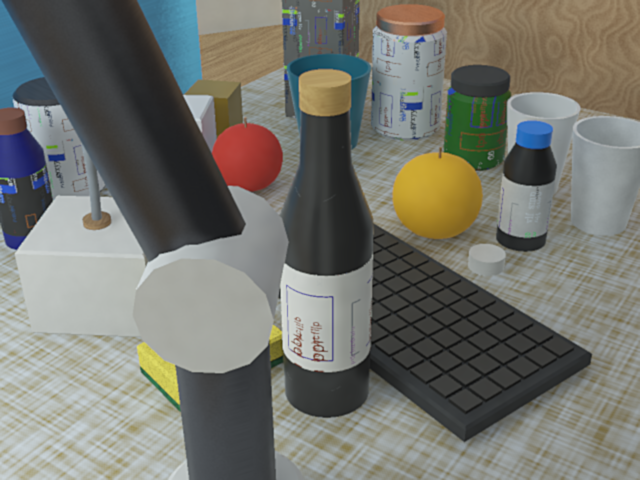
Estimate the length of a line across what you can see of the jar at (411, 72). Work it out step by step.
Real span ≈ 7.8 cm
Edges: (372, 71), (443, 73)
Span in the image = √((443 - 372)² + (73 - 71)²) = 71 px
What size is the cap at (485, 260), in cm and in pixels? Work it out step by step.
Real span ≈ 3.0 cm
Edges: (468, 260), (504, 260)
Span in the image = 504 - 468 = 36 px
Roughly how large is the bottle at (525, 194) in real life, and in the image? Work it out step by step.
Real span ≈ 11.5 cm
Edges: (519, 250), (535, 121)
Span in the image = √((535 - 519)² + (250 - 121)²) = 130 px
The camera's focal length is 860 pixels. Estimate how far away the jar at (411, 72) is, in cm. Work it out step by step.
Depth = focal length × real span / span in the image = 860 × 7.8 / 71 = 94.5 cm
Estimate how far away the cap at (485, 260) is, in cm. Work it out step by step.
Depth = focal length × real span / span in the image = 860 × 3.0 / 36 = 71.7 cm
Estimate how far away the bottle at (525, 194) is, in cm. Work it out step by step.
Depth = focal length × real span / span in the image = 860 × 11.5 / 130 = 76.1 cm
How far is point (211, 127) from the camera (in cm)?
91.2
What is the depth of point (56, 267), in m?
0.64
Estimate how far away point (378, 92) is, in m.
0.96
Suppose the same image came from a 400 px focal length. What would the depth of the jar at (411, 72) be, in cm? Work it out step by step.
Depth = focal length × real span / span in the image = 400 × 7.8 / 71 = 43.9 cm
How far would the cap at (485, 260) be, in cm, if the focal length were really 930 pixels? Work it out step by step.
Depth = focal length × real span / span in the image = 930 × 3.0 / 36 = 77.5 cm
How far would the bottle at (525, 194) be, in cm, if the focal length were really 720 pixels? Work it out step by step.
Depth = focal length × real span / span in the image = 720 × 11.5 / 130 = 63.7 cm
